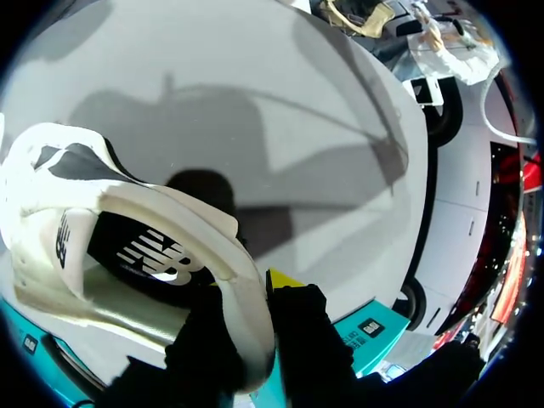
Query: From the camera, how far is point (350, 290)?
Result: Approx. 31.6 centimeters
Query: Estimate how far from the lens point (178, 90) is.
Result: Approx. 14.2 centimeters
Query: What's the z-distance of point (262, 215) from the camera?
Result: Approx. 20.3 centimeters
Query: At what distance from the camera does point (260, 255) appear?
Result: Approx. 21.1 centimeters
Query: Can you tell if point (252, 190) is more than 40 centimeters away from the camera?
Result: No
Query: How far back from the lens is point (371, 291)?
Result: Approx. 37.2 centimeters
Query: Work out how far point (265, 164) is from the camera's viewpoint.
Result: Approx. 19.4 centimeters
